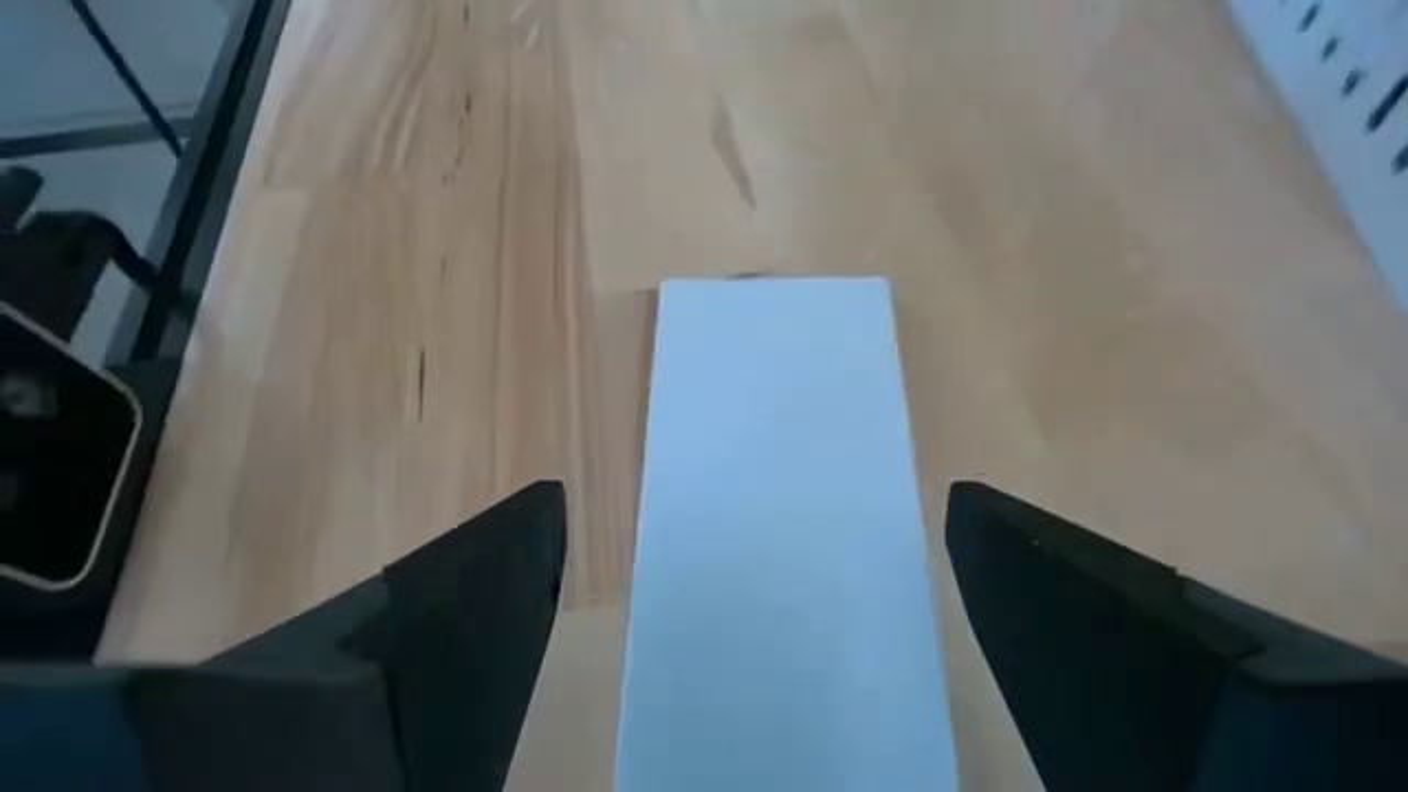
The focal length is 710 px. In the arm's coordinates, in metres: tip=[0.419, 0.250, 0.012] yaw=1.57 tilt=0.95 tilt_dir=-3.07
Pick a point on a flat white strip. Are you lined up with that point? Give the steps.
Flat white strip: at (771, 507)
Spot straight below the gripper: (773, 557)
Offset right in the image ≈ 0.001 m
Offset up in the image ≈ 0.010 m
Image right, in the arm's axes = (cos(yaw), sin(yaw)) = (cos(1.57), sin(1.57)) = (0.001, 1.000)
Image up, in the arm's axes = (-sin(yaw), cos(yaw)) = (-1.000, 0.001)
Move = offset right * image right + offset up * image up = 0.001 * (0.001, 1.000) + 0.010 * (-1.000, 0.001) = (-0.010, 0.001) m
Target = tip + move = (0.419, 0.250) + (-0.010, 0.001) = (0.409, 0.251) m
Length of the move = sqrt((-0.010)^2 + 0.001^2) = 0.010 m
Lined up (within 0.02 m)? 0.010 < 0.02, so yes
